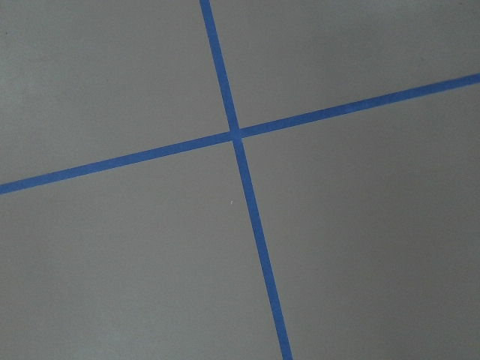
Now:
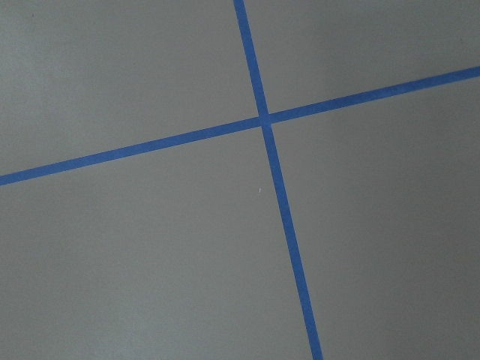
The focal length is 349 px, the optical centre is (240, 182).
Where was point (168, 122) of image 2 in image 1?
[141, 137]
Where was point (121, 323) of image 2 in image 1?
[97, 335]
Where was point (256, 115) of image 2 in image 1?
[227, 129]
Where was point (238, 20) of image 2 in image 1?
[209, 38]
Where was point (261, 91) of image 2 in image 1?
[231, 107]
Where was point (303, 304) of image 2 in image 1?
[274, 312]
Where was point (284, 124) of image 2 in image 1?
[254, 139]
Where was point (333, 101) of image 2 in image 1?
[301, 116]
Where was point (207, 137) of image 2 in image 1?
[179, 151]
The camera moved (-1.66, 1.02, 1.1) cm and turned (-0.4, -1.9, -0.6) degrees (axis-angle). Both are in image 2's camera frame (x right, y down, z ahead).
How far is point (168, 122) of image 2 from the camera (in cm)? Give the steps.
In image 1: (141, 137)
Lens distortion: small
With the camera's turn undone = (141, 137) rotated by (0.4, 1.9, 0.6) degrees = (154, 134)
Parallax in x = 154 - 168 = -14 px
Pixels from centre = 154 - 240 = -86 px
Depth = (focal length * move right - pixels from centre * move ahead) / parallax = (349 * (-1.66) - (-86) * 1.1) / (-14) = (-579.34 - (-94.6)) / (-14) = -484.74 / (-14) = 34.6 cm
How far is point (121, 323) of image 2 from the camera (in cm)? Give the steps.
In image 1: (97, 335)
Lens distortion: small
With the camera's turn undone = (97, 335) rotated by (0.4, 1.9, 0.6) degrees = (109, 329)
Parallax in x = 109 - 121 = -12 px
Pixels from centre = 109 - 240 = -131 px
Depth = (focal length * move right - pixels from centre * move ahead) / parallax = (349 * (-1.66) - (-131) * 1.1) / (-12) = (-579.34 - (-144.1)) / (-12) = -435.24 / (-12) = 36.3 cm
